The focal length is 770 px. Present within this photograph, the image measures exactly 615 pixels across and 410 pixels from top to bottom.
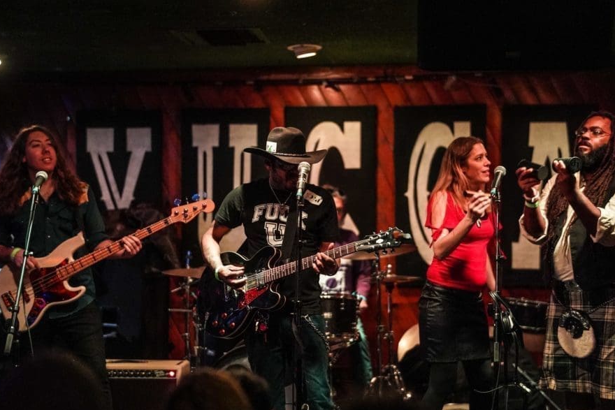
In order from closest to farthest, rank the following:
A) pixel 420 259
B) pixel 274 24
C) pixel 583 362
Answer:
pixel 583 362, pixel 274 24, pixel 420 259

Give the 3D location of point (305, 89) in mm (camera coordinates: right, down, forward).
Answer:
(-28, -1328, 8926)

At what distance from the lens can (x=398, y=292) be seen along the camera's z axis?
8644mm

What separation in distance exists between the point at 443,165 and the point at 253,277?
4.79 feet

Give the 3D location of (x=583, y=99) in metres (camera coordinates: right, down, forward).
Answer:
(3.01, -1.15, 8.41)

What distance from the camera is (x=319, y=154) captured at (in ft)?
15.5

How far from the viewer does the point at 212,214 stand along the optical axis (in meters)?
8.96

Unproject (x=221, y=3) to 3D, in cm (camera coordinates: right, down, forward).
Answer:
(-72, -168, 648)

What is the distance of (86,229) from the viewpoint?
5.32m

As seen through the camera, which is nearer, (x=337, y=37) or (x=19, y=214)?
(x=19, y=214)

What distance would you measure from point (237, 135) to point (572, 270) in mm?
5158

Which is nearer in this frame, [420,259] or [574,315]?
[574,315]

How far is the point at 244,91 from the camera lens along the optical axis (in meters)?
9.03

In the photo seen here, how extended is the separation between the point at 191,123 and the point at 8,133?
7.52 ft

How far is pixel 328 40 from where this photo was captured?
7.69m

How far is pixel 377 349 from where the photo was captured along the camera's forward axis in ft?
28.3

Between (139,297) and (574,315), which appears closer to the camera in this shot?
(574,315)

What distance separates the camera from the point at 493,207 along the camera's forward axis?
5.38m

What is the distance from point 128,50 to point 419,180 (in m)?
3.46

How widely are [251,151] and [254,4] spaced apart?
7.28 feet

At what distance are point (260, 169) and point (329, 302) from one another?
105 inches

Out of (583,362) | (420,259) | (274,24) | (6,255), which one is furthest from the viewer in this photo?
(420,259)

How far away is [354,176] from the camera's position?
876 centimetres
